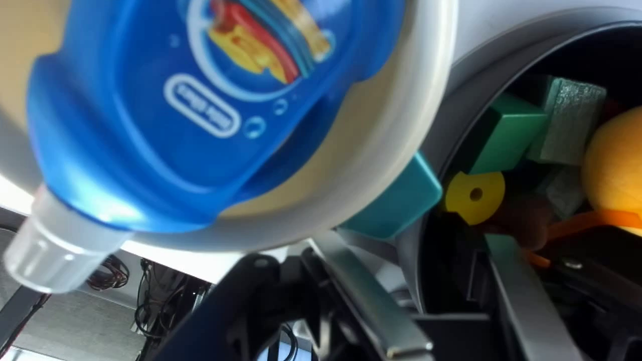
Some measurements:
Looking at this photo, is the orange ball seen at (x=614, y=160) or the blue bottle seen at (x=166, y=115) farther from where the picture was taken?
The orange ball.
